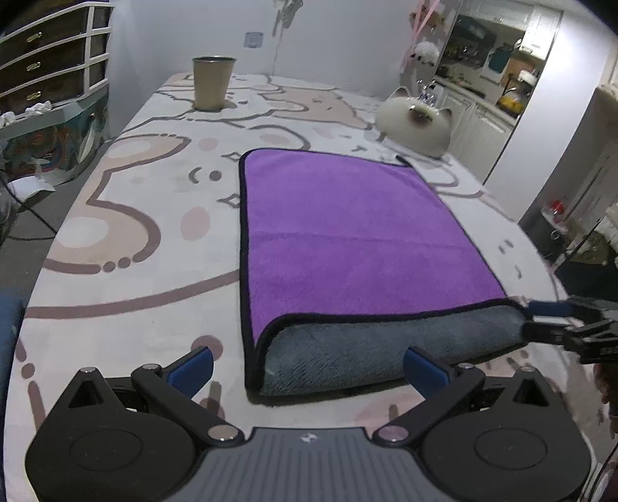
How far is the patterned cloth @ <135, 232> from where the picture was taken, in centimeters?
22.8 cm.
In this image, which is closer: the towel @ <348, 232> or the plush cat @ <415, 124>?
The towel.
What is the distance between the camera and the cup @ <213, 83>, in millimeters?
412 mm.
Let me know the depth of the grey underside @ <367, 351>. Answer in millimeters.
183 mm.
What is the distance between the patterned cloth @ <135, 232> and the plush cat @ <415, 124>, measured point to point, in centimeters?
54.6 cm.
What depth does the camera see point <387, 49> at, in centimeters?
73.3 cm.
